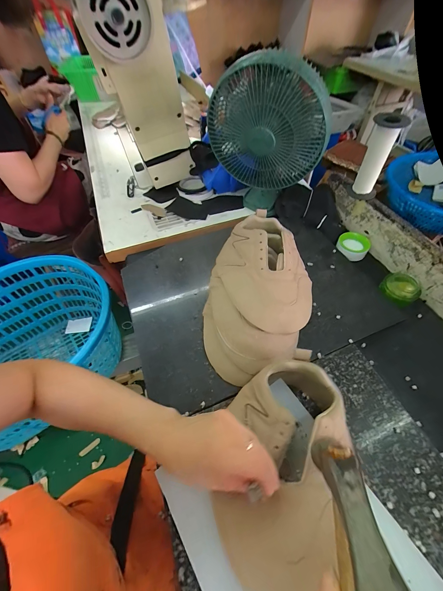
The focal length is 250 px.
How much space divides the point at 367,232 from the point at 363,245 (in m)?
0.04

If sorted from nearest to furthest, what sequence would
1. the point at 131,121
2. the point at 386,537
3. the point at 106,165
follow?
the point at 386,537 < the point at 131,121 < the point at 106,165

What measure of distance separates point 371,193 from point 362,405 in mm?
415

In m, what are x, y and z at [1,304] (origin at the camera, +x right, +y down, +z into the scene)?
(-0.738, 0.029, 0.845)

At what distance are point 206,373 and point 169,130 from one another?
0.56 metres

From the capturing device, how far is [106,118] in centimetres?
97.5

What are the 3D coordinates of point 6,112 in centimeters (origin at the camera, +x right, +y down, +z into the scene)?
(-53.6, -45.8, 61.7)

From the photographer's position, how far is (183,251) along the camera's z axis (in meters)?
0.56

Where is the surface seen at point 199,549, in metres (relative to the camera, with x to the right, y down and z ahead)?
(-0.023, 0.279, 0.278)

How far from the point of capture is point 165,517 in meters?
0.36

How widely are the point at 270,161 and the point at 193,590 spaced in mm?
624

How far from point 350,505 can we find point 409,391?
1.099 feet

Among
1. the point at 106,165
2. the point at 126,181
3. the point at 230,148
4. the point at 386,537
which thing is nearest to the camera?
the point at 386,537

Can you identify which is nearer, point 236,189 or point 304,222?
point 304,222

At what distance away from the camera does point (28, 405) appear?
30.5 centimetres

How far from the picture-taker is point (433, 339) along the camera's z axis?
42.1 cm

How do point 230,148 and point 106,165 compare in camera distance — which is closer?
point 230,148

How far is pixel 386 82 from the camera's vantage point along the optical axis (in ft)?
4.09

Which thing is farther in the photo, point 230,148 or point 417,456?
point 230,148

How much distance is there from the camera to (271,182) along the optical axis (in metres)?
0.53

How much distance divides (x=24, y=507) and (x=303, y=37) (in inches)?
69.22

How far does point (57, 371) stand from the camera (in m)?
0.32

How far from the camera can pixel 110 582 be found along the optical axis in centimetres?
23.4
